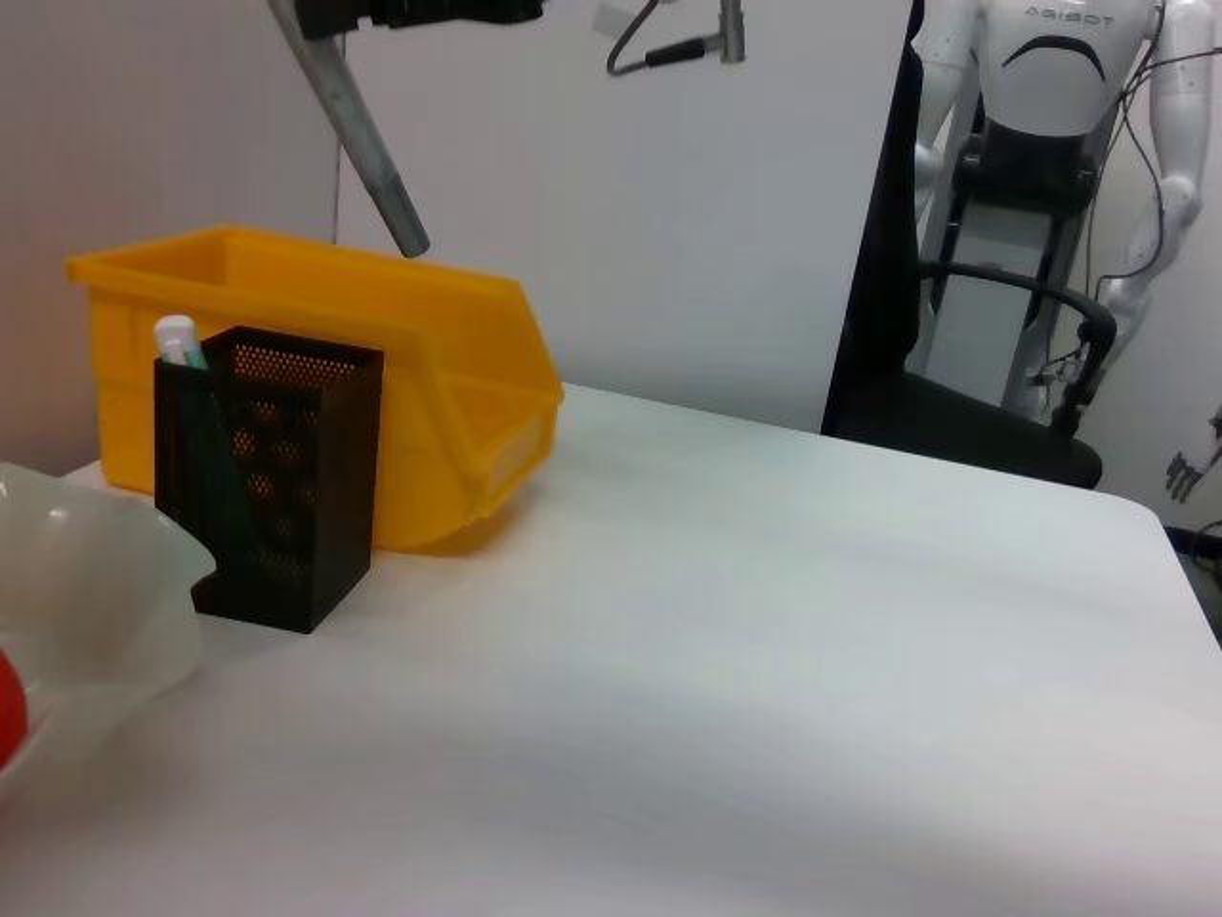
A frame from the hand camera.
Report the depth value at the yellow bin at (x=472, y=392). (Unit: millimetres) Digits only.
656
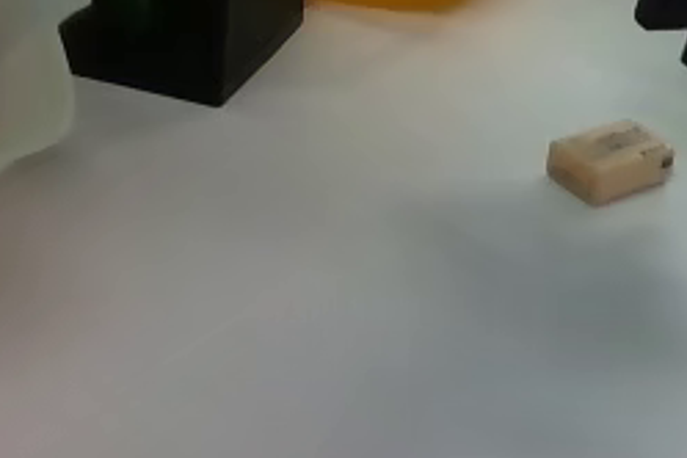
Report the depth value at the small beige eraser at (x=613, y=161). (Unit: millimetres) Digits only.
485
